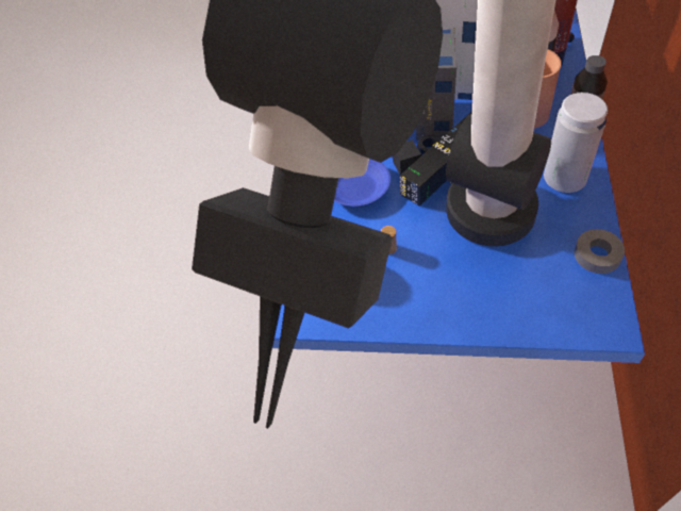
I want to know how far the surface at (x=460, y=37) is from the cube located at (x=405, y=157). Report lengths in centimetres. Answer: 22.4
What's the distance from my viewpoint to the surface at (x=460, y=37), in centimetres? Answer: 104.4
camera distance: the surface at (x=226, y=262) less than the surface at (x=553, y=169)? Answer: yes
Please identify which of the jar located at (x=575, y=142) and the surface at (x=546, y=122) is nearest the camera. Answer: jar located at (x=575, y=142)
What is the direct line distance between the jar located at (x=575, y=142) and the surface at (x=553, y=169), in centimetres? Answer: 7.3
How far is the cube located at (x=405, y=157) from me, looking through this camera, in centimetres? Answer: 102.2
